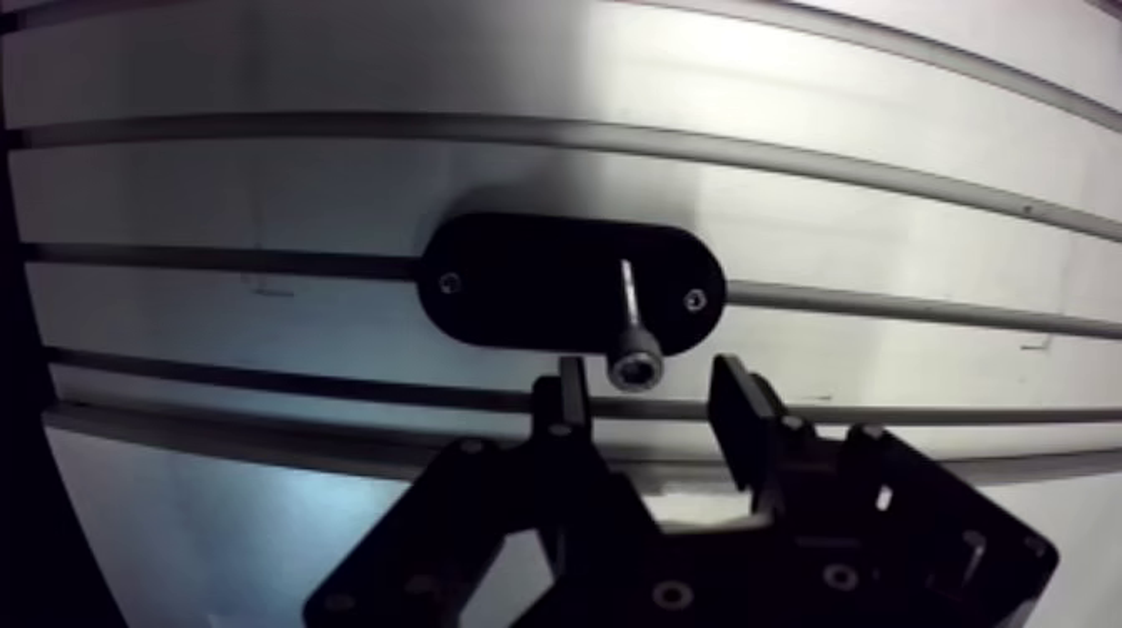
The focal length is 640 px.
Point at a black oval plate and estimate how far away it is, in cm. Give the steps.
Location: (516, 284)
Edges: (417, 273), (725, 297)
Size in the image = sqrt((725 - 417)^2 + (297 - 273)^2) = 309 px
Real size ≈ 10.4 cm
Distance = focal length * real size / size in the image = 640 * 10.4 / 309 = 21.5 cm
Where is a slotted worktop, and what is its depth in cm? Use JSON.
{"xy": [251, 191], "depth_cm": 20.7}
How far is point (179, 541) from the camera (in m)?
0.26
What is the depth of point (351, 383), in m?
0.24
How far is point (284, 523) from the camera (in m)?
0.25
